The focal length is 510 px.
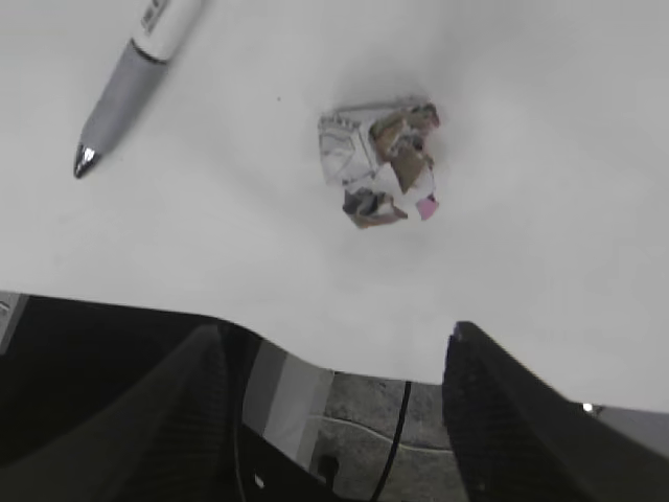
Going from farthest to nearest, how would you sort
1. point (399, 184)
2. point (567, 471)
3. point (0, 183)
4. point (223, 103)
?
point (0, 183) > point (223, 103) > point (399, 184) > point (567, 471)

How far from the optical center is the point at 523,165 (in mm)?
167

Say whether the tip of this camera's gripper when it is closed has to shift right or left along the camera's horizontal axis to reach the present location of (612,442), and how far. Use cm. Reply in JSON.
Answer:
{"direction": "right", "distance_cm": 4.0}

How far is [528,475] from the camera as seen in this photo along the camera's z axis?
0.243 ft

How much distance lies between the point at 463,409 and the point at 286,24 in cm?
11.3

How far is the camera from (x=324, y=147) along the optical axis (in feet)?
0.482

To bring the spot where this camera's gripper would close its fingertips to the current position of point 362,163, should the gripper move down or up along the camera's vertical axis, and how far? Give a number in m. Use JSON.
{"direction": "up", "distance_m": 0.044}

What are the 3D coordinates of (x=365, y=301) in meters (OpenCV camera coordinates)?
(0.012, 0.028, 0.205)

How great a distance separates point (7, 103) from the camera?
17.2 cm

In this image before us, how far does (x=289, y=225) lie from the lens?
18.8 cm

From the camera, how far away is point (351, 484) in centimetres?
152.4

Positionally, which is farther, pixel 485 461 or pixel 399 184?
pixel 399 184

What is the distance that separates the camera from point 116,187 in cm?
18.6

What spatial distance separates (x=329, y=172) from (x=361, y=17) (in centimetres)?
4.5

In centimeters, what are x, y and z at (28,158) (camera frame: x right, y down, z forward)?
(-10.9, -2.6, 18.3)

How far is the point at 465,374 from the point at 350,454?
147.0 cm

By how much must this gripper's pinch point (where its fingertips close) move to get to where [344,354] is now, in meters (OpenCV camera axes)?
(0.005, 0.028, 0.102)

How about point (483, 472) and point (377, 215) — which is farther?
point (377, 215)

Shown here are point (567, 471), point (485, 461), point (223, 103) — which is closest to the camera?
point (567, 471)

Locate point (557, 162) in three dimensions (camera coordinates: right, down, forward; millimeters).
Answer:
(71, -22, 165)

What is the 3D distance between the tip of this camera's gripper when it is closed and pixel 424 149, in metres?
0.074

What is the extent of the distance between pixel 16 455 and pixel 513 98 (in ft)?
1.148

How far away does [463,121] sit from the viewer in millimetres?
161

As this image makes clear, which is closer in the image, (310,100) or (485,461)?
(485,461)

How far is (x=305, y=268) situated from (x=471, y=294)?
0.213 ft

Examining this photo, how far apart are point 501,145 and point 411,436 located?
1334mm

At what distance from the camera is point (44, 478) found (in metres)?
0.063
